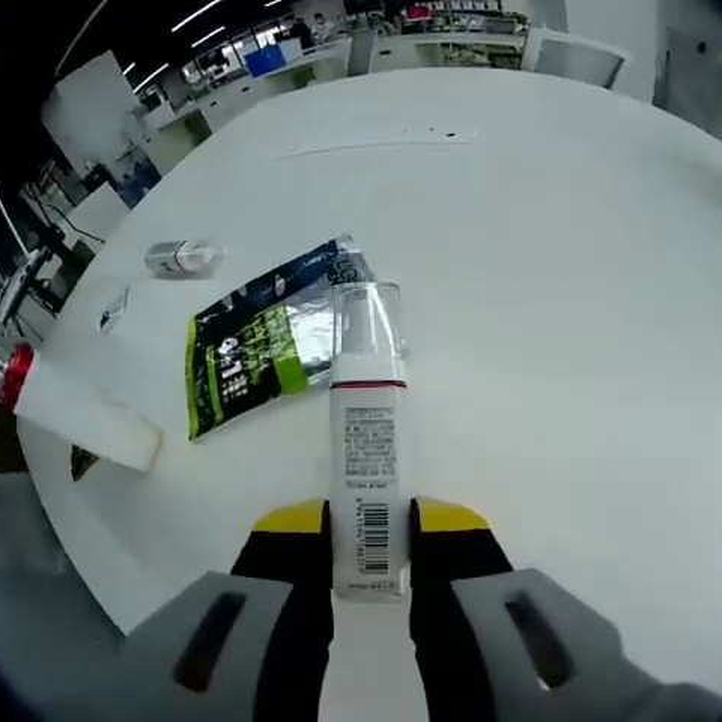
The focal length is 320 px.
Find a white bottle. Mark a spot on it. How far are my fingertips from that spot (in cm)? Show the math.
Where the fingertips would meet: at (401, 488), depth ≈ 12.8 cm
White bottle: at (369, 492), depth ≈ 9.7 cm
Ahead = object depth - fingertip depth = 9.7 - 12.8 = -3.1 cm
Right of the fingertips ≈ -1.3 cm
Down from the fingertips ≈ -1.2 cm
Distance = √(ahead² + right² + down²) = √((-3.1)² + (-1.3)² + (-1.2)²) = 3.6 cm
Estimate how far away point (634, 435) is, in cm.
12.4
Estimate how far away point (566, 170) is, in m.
0.237
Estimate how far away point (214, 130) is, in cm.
203.8
